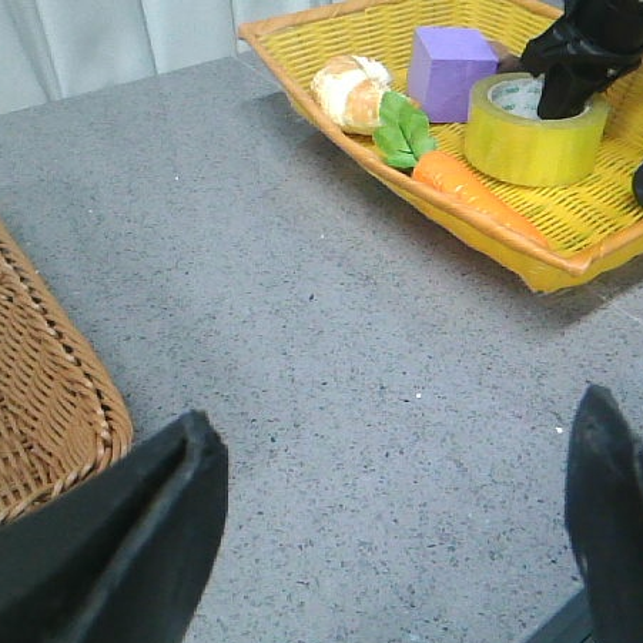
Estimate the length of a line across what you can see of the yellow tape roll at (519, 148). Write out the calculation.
Actual span ≈ 10.4 cm
Edge pixels: (469, 114), (597, 150)
Apparent span = sqrt((597 - 469)^2 + (150 - 114)^2) = 133 px
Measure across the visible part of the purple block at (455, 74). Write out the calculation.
Actual span ≈ 7.7 cm
Edge pixels: (408, 74), (491, 74)
Apparent span = 491 - 408 = 83 px
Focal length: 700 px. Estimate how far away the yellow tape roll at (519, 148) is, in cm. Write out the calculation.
Depth = focal length * actual span / apparent span = 700 * 10.4 / 133 = 54.7 cm
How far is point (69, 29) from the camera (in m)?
0.644
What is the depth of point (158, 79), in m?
0.711
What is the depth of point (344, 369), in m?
0.415
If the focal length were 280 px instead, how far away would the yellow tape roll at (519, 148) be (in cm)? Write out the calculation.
Depth = focal length * actual span / apparent span = 280 * 10.4 / 133 = 21.9 cm
